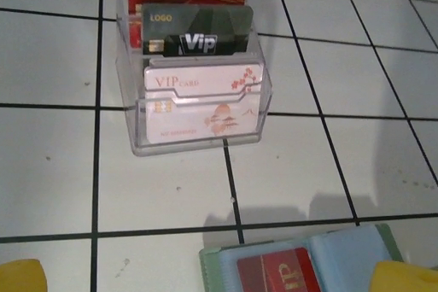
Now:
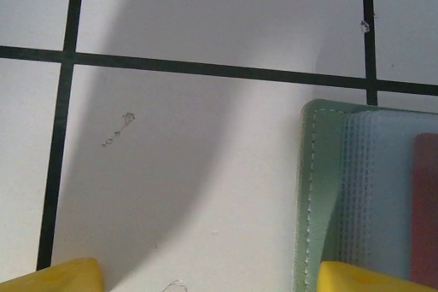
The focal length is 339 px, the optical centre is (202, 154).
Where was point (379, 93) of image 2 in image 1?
[243, 231]
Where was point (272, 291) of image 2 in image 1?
out of view
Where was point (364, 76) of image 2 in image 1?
[235, 223]
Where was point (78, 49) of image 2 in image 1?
[98, 230]
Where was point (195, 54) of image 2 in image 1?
[155, 225]
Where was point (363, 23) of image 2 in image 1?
[231, 198]
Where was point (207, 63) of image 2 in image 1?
[161, 229]
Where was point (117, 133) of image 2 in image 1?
[122, 270]
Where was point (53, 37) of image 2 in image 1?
[86, 226]
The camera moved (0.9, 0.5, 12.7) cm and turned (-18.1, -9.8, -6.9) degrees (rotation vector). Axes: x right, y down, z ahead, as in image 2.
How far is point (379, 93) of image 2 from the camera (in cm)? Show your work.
Same point in image 1: (243, 231)
Lens distortion: small
Without the rotation = (243, 231) rotated by (18.1, 9.8, 6.9) degrees = (299, 131)
Shift in x = 299 - 379 = -80 px
Pixels from centre = 299 - 202 = 97 px
Depth = (focal length * move right - pixels from centre * move ahead) / shift = (339 * 0.9 - 97 * 12.7) / (-80) = (305.1 - 1231.9) / (-80) = -926.8 / (-80) = 11.6 cm
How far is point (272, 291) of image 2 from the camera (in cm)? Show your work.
Same point in image 1: out of view, so can't triangulate
Depth by eye ≈ 10.0 cm
